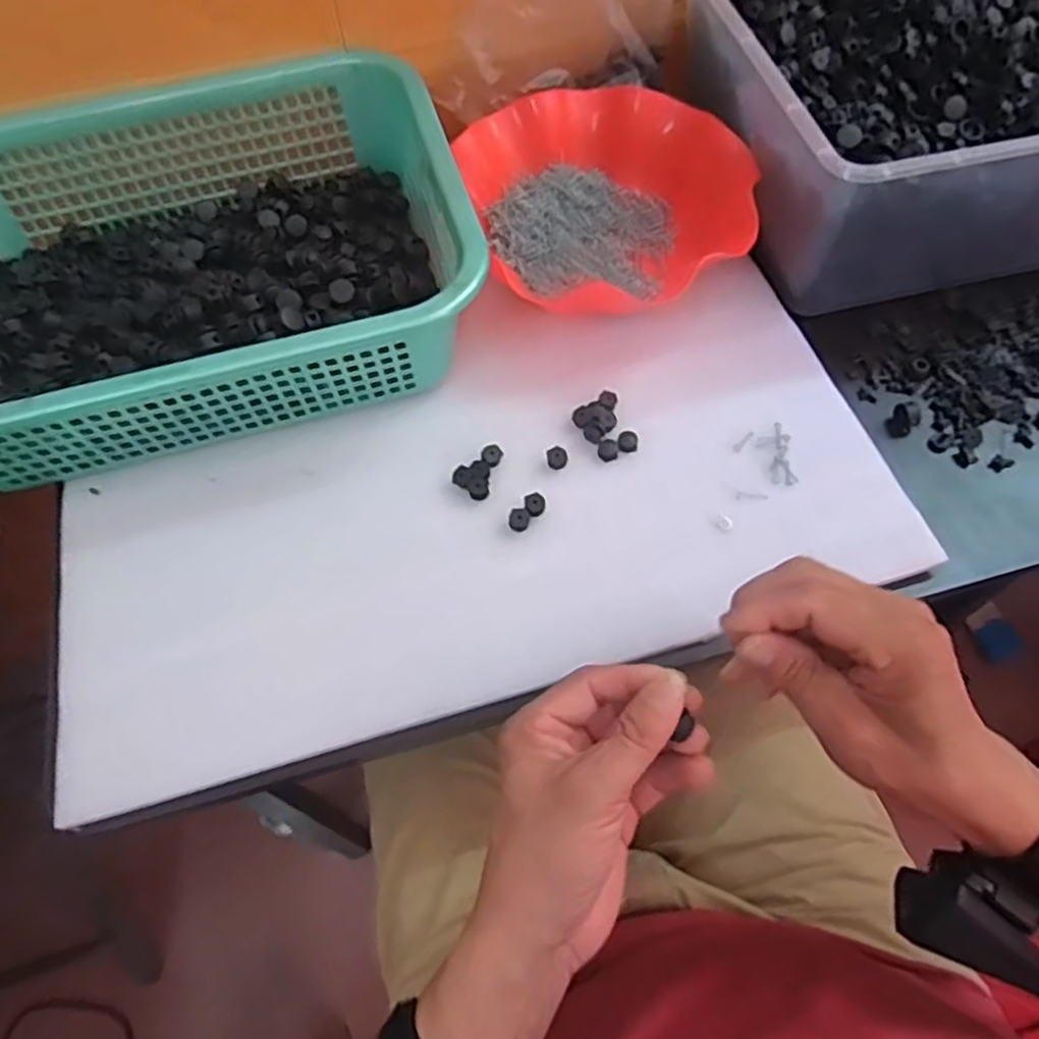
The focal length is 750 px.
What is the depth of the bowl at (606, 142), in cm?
56.1
